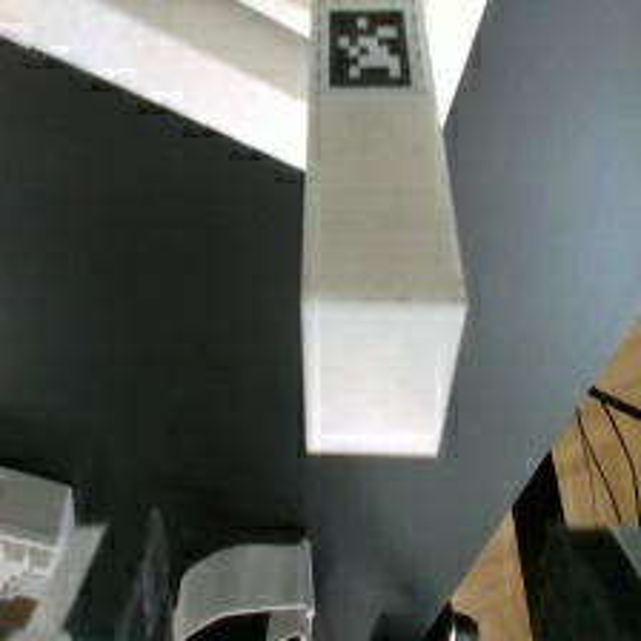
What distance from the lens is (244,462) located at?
14.33 inches

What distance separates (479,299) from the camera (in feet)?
0.921

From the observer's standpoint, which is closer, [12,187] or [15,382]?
[12,187]

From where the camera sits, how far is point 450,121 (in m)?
0.228

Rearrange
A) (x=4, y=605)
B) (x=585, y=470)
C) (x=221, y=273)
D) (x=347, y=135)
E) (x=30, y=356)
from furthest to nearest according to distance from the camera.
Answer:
(x=585, y=470), (x=4, y=605), (x=30, y=356), (x=221, y=273), (x=347, y=135)

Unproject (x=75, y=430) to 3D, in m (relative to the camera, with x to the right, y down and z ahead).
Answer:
(-0.192, 0.050, 0.350)

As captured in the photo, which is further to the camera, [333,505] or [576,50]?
[333,505]

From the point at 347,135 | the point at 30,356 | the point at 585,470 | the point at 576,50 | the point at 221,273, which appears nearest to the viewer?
the point at 347,135

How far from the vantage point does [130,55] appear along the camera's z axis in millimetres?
187

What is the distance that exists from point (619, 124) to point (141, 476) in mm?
359

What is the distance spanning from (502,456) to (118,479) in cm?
31.1

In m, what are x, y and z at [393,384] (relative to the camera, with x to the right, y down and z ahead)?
(0.014, 0.008, 0.092)

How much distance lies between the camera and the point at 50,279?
282mm

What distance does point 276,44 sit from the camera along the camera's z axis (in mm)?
195

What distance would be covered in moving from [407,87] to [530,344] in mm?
223

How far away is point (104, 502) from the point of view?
396mm

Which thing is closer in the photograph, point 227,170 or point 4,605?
point 227,170

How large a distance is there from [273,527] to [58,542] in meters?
0.173

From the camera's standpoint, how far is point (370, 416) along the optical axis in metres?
0.096

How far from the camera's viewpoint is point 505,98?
22.2 centimetres

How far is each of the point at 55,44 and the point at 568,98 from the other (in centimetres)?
23.1

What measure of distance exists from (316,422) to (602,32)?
0.190m

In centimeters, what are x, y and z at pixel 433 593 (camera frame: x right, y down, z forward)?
(10.9, 15.8, 45.6)
